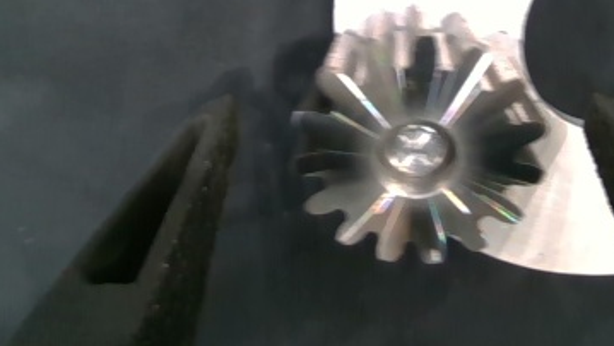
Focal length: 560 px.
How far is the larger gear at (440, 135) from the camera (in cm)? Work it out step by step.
Physical size ≈ 4.6 cm
Edge pixels: (303, 130), (535, 139)
Size in pixels = sqrt((535 - 303)^2 + (139 - 130)^2) = 232 px
Depth = focal length * physical size / size in pixels = 560 * 4.6 / 232 = 11.1 cm
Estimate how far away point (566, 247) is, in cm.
15.3
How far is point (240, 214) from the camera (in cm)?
16.0
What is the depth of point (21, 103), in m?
0.150
